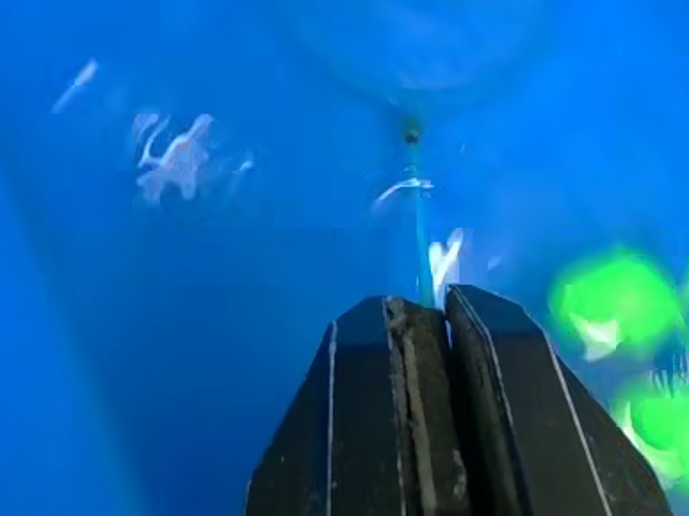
1. Depth check: which is nearer the camera, the point at 189,123 or the point at 267,486?
1. the point at 267,486
2. the point at 189,123
1
2. What's the depth to the green fish at 624,303?
1. 10in
2. 17in
3. 6in
4. 31in
3
3. I need the actual distance from the point at 445,32 to the green fish at 624,303, not the on-screen one. A rough figure will do.
3in
